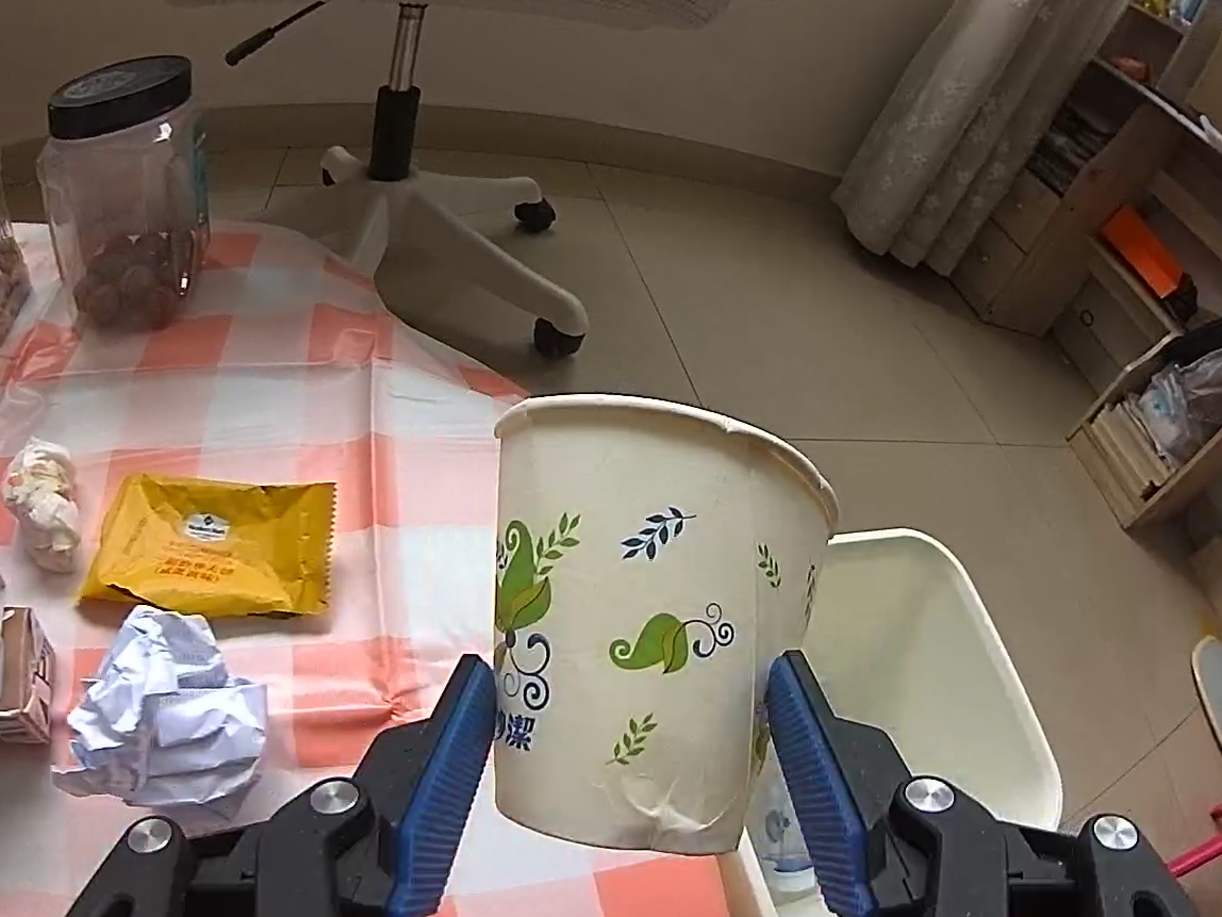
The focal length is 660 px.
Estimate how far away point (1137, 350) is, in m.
1.274
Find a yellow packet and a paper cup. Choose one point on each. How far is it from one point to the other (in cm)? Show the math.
Yellow packet: pixel (181, 541), depth: about 25.4 cm
Paper cup: pixel (660, 537), depth: about 10.7 cm
Difference in the image plane: about 21.5 cm
Depth difference = 25.4 - 10.7 = 14.7 cm
Distance = sqrt(difference in the image plane^2 + depth difference^2) = sqrt(21.5^2 + 14.7^2) = 26.0 cm
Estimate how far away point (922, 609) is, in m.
0.420
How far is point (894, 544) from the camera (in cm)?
40.0
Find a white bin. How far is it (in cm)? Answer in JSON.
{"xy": [903, 648], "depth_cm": 43.9}
